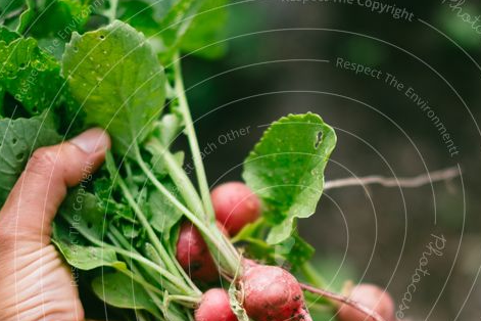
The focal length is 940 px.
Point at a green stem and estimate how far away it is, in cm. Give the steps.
Location: (193, 139)
Edges: (175, 59), (211, 219)
Apparent span = √((211 - 175)² + (219 - 59)²) = 164 px
Real span ≈ 6.7 cm
Distance = focal length × real span / apparent span = 940 × 6.7 / 164 = 38.4 cm
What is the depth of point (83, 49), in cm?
34.8
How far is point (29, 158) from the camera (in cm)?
36.4
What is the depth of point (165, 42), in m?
0.403
